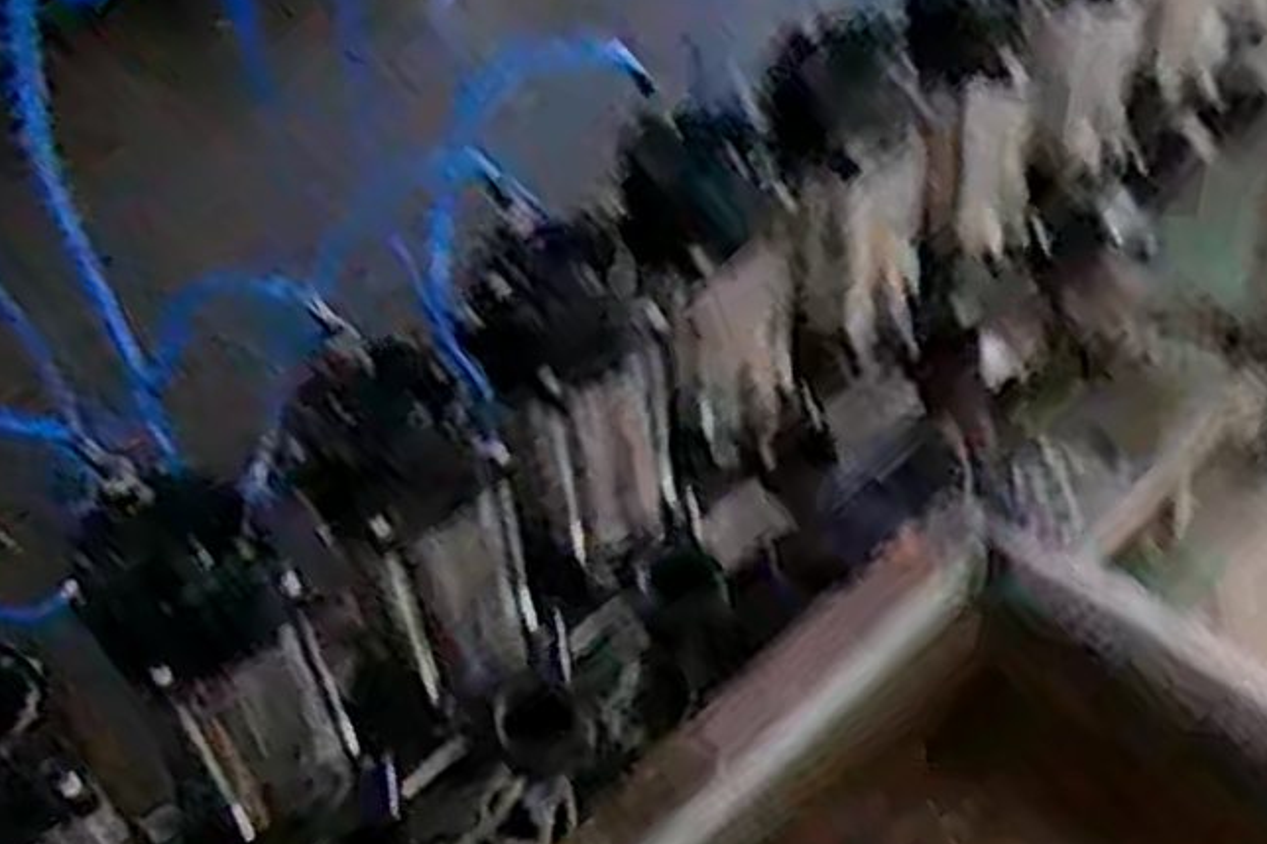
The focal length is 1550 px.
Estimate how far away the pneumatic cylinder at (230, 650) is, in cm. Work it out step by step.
Edges: (99, 475), (344, 799)
Physical size ≈ 21.0 cm
Size in the image = √((344 - 99)² + (799 - 475)²) = 406 px
Distance = focal length · physical size / size in the image = 1550 · 21.0 / 406 = 80.2 cm
